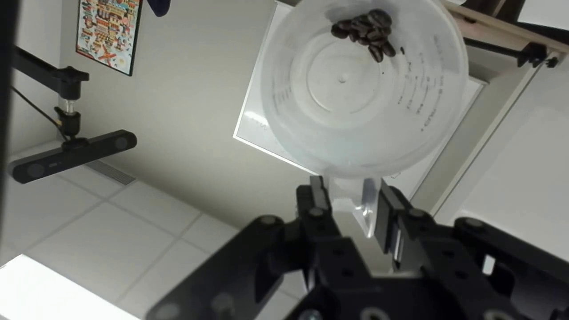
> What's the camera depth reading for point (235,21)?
1.81 meters
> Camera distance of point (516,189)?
1.67 meters
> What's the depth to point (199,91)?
2.00 meters
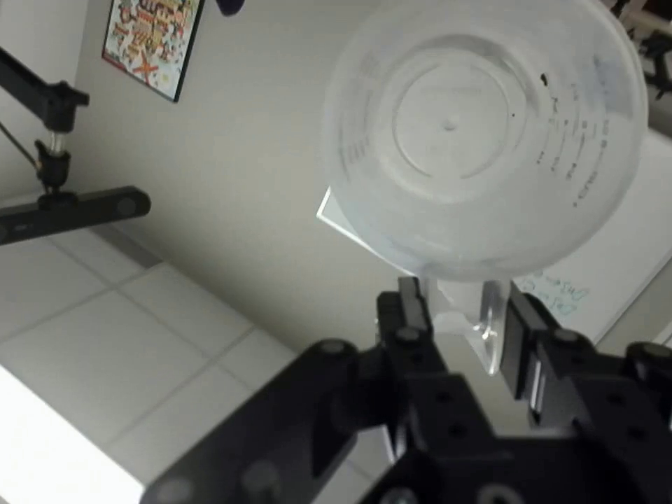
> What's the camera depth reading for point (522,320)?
0.13 meters
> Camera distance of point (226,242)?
2.29 meters
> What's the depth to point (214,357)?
2.07 meters
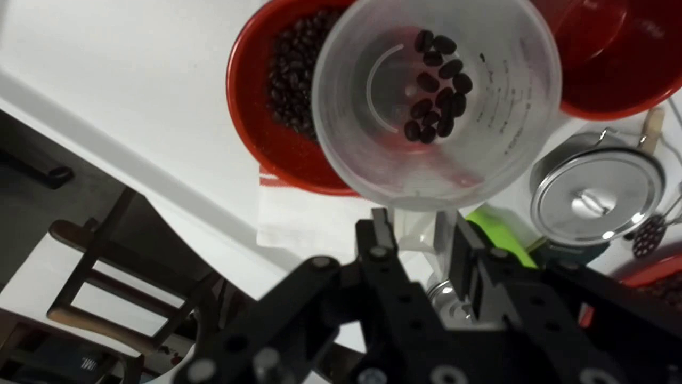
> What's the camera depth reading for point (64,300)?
0.92 meters
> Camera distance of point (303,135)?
0.35 meters
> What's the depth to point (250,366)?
0.08 meters
